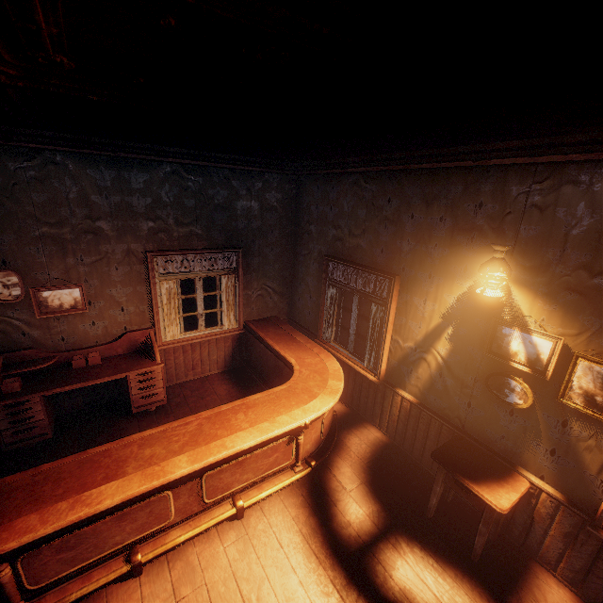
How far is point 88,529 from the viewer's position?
2.46 metres

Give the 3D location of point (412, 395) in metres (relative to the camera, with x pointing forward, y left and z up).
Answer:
(4.14, -1.52, -1.29)

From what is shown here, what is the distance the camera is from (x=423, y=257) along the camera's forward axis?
3.70 meters

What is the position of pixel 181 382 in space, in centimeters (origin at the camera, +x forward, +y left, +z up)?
(561, 223, -150)

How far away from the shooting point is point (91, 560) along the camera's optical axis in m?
2.57

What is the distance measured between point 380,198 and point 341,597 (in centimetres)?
437

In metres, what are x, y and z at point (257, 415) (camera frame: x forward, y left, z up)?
(3.48, 0.51, -1.31)

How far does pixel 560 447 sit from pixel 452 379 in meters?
1.09

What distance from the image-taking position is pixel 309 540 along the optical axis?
314 cm

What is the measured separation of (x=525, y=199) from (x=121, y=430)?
226 inches

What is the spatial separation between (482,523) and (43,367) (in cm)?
572

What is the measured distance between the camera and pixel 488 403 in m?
3.29

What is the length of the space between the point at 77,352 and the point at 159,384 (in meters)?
1.25

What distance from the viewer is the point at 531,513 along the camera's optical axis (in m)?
3.04

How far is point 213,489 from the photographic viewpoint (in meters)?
3.08

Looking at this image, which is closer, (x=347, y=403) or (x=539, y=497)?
(x=539, y=497)

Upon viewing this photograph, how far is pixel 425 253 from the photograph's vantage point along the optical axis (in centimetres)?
368

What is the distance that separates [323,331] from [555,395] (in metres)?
3.41

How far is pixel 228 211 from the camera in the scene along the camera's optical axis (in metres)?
5.18

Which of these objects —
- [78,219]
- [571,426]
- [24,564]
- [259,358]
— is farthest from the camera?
[259,358]

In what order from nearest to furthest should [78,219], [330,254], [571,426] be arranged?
[571,426] < [78,219] < [330,254]

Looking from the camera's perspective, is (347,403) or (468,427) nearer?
(468,427)

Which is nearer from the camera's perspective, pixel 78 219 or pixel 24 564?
pixel 24 564
